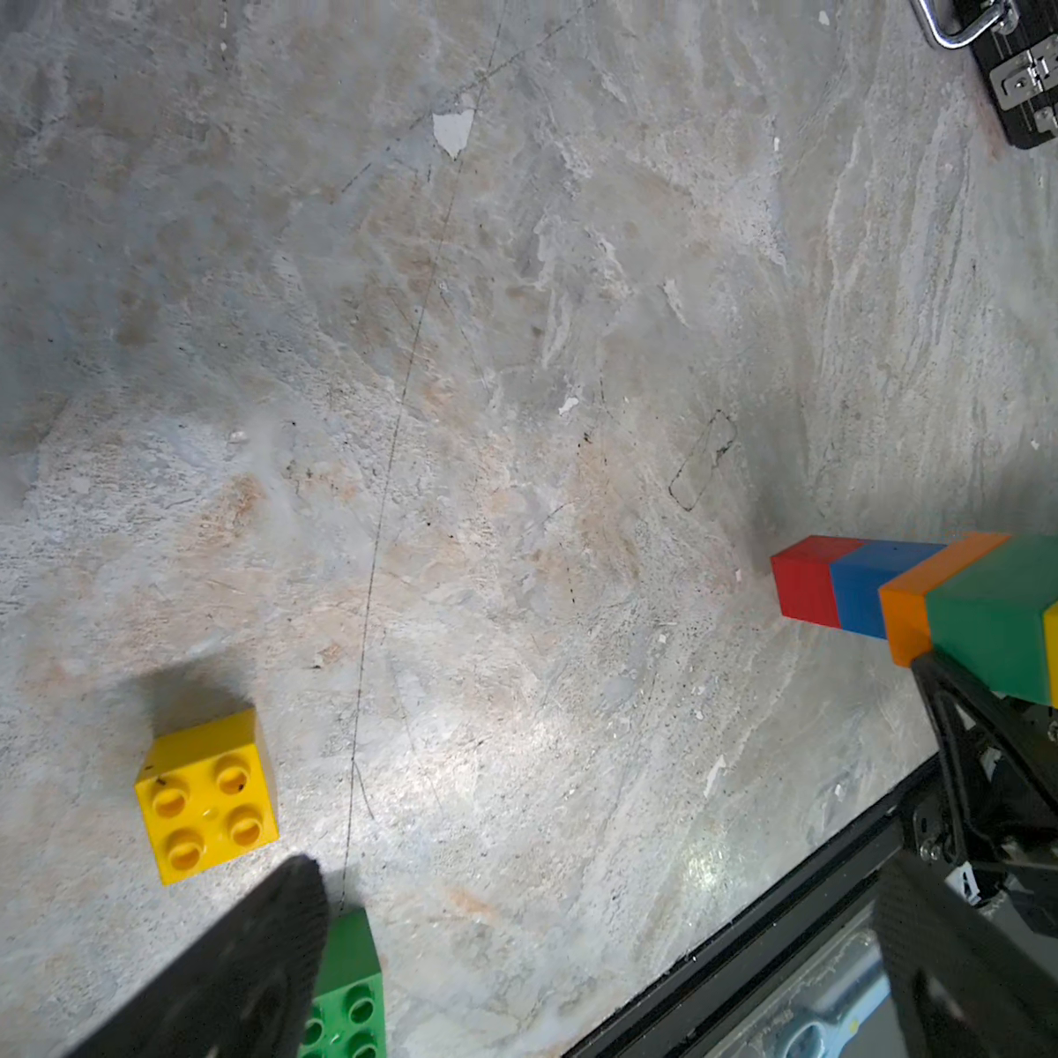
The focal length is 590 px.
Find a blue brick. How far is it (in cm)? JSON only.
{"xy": [877, 560], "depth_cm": 27.5}
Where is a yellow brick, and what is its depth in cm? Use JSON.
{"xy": [201, 787], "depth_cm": 18.1}
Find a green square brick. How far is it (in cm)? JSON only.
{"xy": [989, 607], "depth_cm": 20.5}
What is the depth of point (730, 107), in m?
0.31
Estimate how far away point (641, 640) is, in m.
0.30
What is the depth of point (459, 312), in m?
0.25
